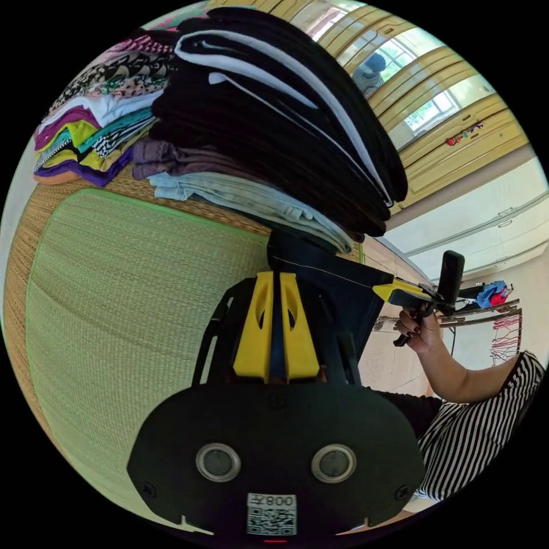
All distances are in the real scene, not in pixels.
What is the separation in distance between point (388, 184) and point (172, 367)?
19.72 inches

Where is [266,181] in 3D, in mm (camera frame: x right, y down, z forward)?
(-20, -164, 242)

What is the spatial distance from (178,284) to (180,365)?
139mm

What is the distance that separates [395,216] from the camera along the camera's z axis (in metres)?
1.41

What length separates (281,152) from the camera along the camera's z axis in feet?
0.62

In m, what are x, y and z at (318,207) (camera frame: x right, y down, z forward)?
(0.077, -0.137, 0.287)

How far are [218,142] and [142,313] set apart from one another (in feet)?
0.98

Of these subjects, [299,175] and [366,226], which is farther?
[366,226]

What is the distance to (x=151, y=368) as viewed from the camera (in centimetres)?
19.9

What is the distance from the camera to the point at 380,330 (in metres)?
1.46

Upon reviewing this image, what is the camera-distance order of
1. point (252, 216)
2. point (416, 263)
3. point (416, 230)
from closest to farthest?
1. point (252, 216)
2. point (416, 230)
3. point (416, 263)

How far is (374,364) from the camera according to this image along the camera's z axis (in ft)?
4.48

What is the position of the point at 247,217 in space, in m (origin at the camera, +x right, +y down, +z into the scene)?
(-0.063, -0.130, 0.319)

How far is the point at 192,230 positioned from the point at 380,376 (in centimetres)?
206.9

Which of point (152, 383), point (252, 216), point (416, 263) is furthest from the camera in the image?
point (416, 263)

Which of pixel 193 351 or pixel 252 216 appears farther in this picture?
pixel 252 216

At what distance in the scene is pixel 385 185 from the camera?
0.748ft

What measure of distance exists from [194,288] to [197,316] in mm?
48

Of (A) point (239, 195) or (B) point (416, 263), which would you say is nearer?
(A) point (239, 195)

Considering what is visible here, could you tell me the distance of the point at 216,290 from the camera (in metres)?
0.27

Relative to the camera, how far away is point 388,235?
1602mm

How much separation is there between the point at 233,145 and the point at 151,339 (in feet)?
1.09

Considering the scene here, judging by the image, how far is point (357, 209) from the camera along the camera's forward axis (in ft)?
0.90
